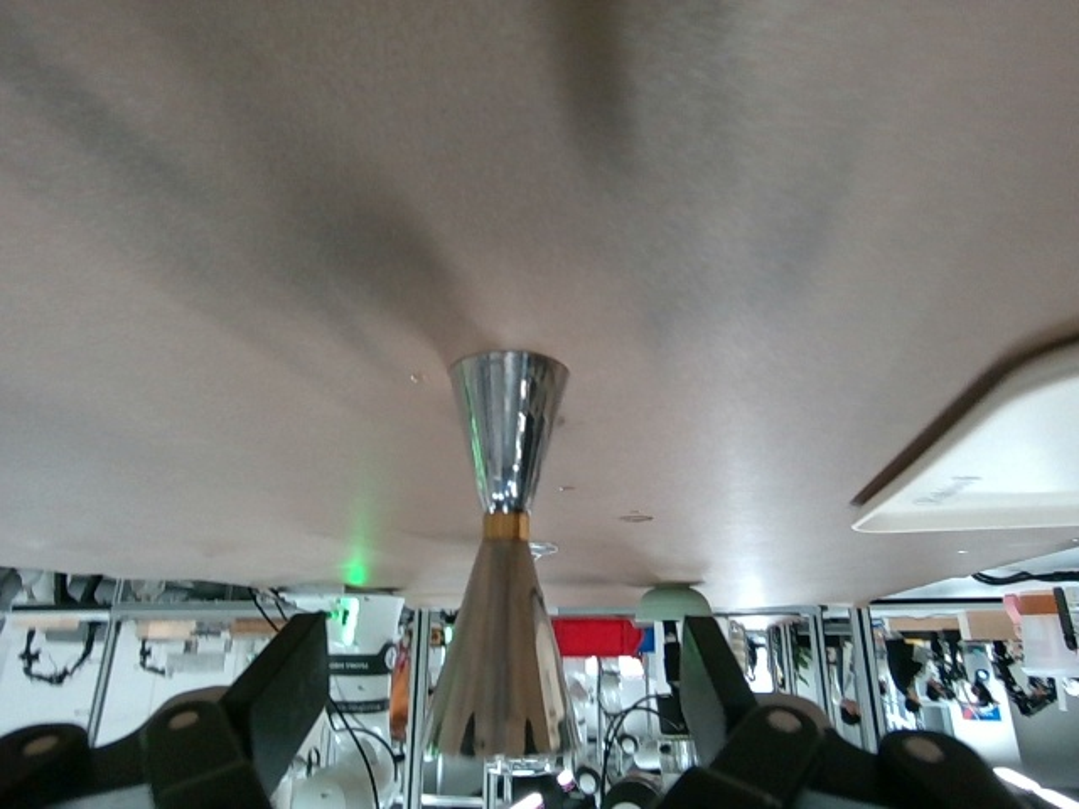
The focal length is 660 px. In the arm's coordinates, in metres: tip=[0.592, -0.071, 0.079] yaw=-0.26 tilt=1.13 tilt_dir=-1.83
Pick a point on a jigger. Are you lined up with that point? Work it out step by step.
Jigger: pixel (508, 558)
Where the gripper would land if lowered vertically: (503, 658)
Gap right in the image ≈ 0.000 m
Gap up in the image ≈ -0.023 m (measured in the arm's xy plane; from this camera angle, the point appears above the landing spot)
Image right, in the arm's axes = (cos(yaw), sin(yaw)) = (cos(-0.26), sin(-0.26)) = (0.966, -0.257)
Image up, in the arm's axes = (-sin(yaw), cos(yaw)) = (0.257, 0.966)
Move = gap right · image right + gap up · image up = 0.000 · (0.966, -0.257) + (-0.023) · (0.257, 0.966) = (-0.006, -0.022) m
New position = tip + move = (0.592, -0.071) + (-0.006, -0.022) = (0.586, -0.093) m
Length of the move = √((-0.006)² + (-0.022)²) = 0.023 m
Lined up (within 0.02 m)? 0.023 ≥ 0.02, so no
